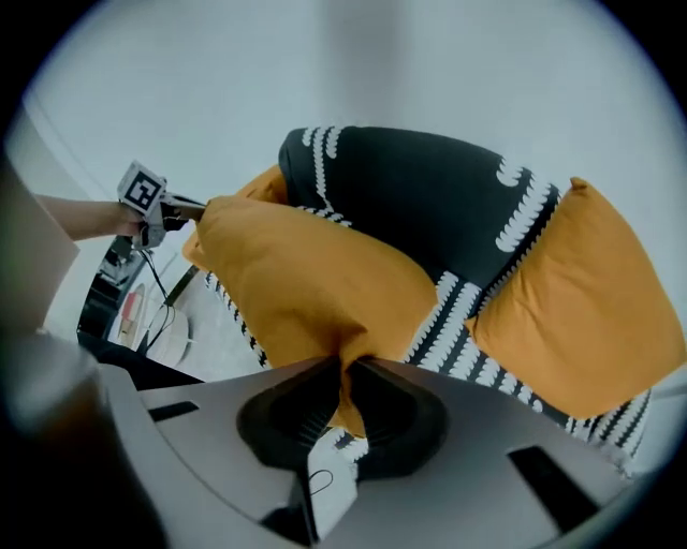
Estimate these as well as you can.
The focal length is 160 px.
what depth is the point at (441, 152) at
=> 10.4 inches
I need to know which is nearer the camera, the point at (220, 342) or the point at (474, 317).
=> the point at (474, 317)
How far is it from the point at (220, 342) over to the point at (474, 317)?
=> 48.3 inches
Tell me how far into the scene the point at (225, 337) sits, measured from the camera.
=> 32.3 inches
